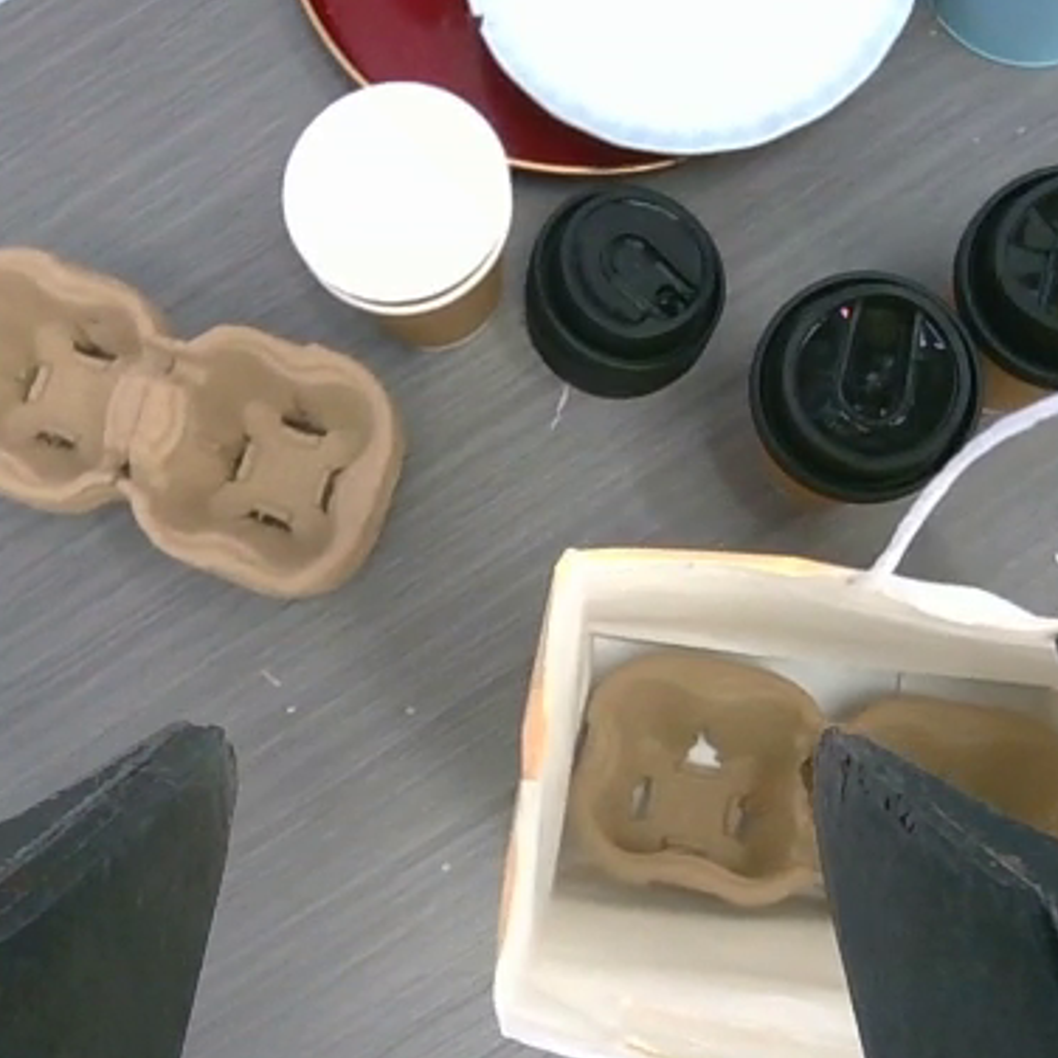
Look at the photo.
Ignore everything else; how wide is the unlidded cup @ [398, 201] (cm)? 9.0 cm
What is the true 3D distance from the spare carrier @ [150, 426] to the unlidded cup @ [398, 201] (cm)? 14.0 cm
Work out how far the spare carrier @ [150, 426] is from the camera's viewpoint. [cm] 46.2 cm
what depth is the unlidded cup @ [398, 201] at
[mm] 425 mm
